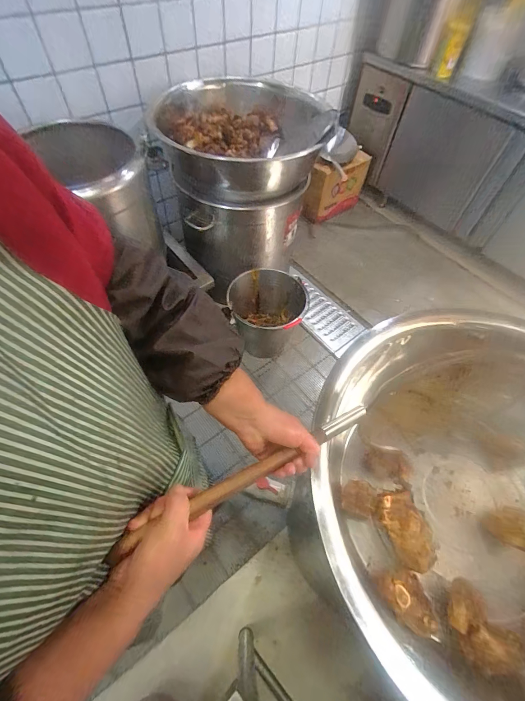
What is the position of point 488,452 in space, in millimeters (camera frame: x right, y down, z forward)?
(565, 255, 806)

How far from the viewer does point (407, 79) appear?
6.645 feet

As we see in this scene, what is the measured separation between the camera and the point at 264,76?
80.26 inches

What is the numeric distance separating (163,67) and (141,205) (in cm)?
84.0

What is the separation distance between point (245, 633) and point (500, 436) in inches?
38.28

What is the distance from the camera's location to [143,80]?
1.471 metres

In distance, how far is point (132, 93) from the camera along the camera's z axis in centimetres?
146.5

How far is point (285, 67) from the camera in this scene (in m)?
2.101

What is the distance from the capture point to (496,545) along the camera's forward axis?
2.253 ft

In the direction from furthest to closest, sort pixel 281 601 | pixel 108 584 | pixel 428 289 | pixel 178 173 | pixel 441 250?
pixel 441 250 > pixel 428 289 > pixel 178 173 > pixel 281 601 > pixel 108 584

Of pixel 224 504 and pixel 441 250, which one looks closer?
pixel 224 504

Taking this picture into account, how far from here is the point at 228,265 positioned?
5.659 ft

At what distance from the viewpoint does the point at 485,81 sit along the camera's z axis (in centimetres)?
186.5

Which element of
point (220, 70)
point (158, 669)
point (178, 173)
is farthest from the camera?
point (220, 70)

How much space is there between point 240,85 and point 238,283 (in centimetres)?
100.7

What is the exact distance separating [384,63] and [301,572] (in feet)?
9.554

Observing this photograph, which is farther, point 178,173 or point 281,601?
point 178,173

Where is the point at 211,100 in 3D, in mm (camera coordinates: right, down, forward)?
(-256, -1258, 1621)

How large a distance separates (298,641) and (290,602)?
0.344 feet

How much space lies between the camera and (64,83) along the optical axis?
1243 mm

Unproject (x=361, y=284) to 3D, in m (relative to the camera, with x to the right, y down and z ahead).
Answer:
(0.672, -0.447, 2.193)

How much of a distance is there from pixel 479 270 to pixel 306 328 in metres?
1.345

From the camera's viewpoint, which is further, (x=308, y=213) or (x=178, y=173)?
(x=308, y=213)
